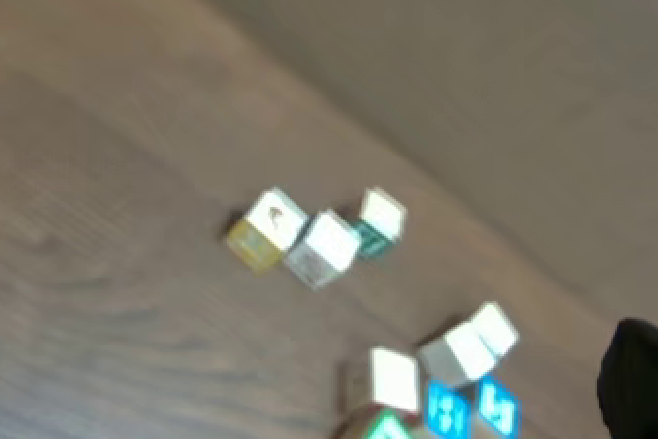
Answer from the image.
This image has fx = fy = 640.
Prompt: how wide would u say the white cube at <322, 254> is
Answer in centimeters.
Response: approx. 4.5 centimeters

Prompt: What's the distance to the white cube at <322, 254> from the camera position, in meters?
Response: approx. 0.390 meters

